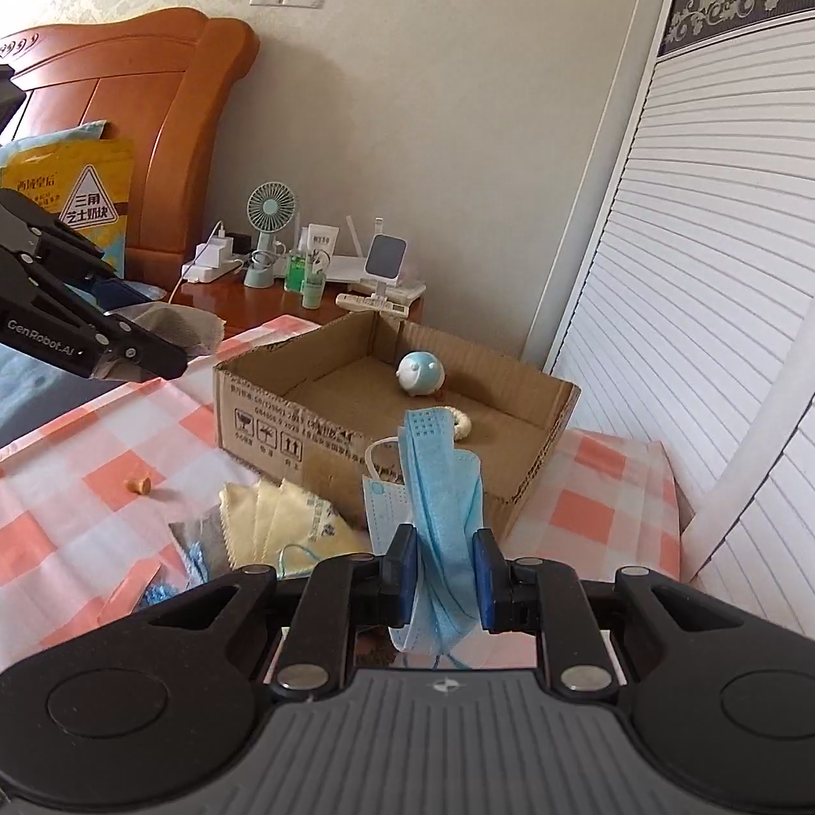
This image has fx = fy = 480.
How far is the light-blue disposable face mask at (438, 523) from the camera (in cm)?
15.9
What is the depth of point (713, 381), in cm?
49.9
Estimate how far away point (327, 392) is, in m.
0.469
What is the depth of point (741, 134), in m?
0.457
